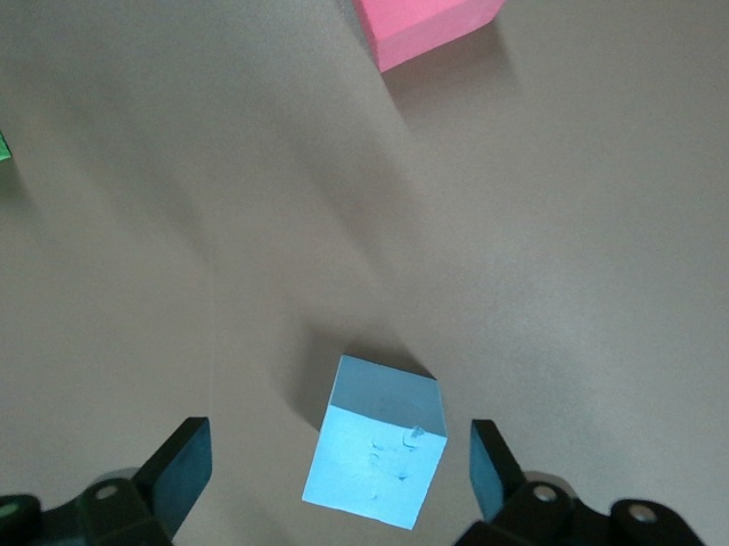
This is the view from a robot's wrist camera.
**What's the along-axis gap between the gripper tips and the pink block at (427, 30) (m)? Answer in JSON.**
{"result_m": 0.028}

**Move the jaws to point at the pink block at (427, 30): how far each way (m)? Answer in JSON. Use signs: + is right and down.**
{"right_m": 0.035, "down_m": -0.161}

